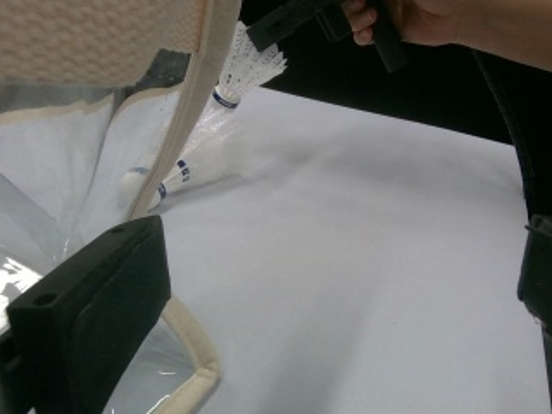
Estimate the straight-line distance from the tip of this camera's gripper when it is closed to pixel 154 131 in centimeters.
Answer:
7.0

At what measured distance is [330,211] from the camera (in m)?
0.31

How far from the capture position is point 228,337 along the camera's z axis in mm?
186

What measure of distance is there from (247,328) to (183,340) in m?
0.03

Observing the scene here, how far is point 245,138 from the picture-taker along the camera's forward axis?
43.5cm

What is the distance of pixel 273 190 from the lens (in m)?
0.33

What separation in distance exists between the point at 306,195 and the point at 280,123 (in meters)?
0.20

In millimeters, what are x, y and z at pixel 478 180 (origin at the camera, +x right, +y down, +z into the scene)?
(226, -30, 401)

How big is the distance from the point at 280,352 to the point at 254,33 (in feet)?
0.91

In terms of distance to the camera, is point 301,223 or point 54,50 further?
point 301,223

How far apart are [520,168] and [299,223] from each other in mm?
332

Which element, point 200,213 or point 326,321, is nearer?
point 326,321

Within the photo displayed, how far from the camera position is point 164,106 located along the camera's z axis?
0.12 metres

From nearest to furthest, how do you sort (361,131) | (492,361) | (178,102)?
(178,102), (492,361), (361,131)

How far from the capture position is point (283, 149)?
1.375 ft

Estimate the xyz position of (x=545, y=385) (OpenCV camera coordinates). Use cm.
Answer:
(13.2, 8.8, 17.3)

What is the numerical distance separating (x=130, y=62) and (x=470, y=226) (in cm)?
31.1

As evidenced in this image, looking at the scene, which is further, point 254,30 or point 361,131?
point 361,131

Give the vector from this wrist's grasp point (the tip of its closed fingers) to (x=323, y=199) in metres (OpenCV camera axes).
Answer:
(0.024, -0.014, 0.213)

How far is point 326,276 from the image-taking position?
0.23 m

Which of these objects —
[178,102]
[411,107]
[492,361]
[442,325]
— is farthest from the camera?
[411,107]

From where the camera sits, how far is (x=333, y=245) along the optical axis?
264 mm

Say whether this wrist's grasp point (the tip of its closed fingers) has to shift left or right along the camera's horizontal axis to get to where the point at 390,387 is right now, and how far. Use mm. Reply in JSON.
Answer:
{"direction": "right", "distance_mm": 35}

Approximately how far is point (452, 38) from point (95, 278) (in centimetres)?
37.1

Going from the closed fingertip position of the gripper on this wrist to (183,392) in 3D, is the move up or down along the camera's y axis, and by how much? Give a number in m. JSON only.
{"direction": "down", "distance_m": 0.067}

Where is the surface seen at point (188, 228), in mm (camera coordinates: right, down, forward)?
(-60, 15, 266)

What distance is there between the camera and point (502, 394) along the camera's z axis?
16.9cm
